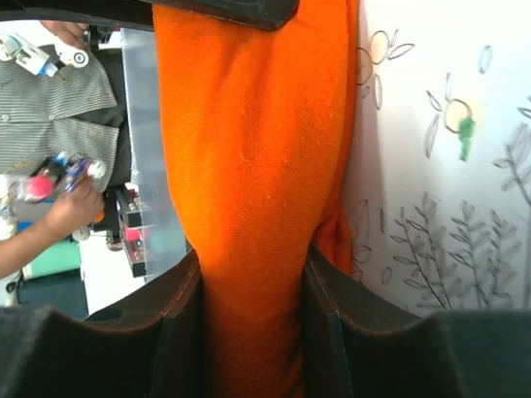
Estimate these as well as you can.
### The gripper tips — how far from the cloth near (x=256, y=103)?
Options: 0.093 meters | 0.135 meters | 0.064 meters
0.064 meters

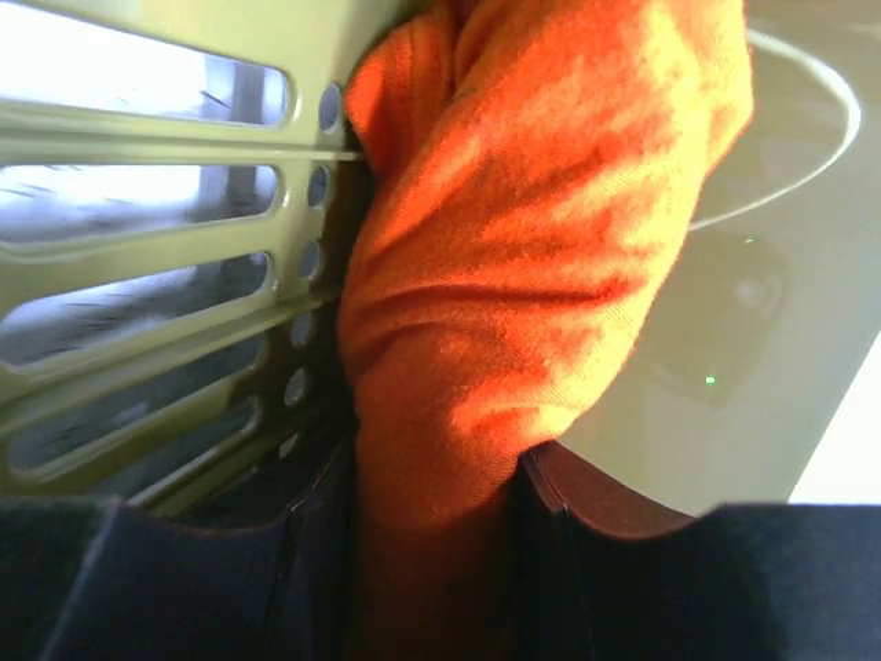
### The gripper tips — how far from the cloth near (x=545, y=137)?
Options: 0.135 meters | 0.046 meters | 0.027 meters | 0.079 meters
0.079 meters

